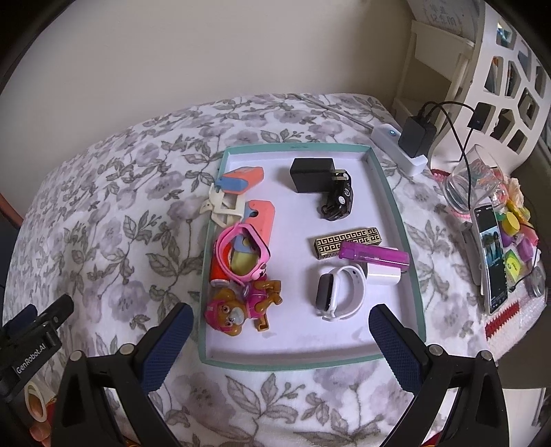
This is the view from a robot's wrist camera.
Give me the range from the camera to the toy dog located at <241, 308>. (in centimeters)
Roughly 19.0 cm.
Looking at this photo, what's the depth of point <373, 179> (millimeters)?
Roughly 292 mm.
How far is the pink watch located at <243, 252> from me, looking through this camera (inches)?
Roughly 9.0 in.
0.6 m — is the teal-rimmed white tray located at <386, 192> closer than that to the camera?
Yes.
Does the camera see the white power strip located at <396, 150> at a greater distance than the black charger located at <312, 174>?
Yes.
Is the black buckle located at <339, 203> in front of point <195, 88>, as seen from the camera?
Yes.
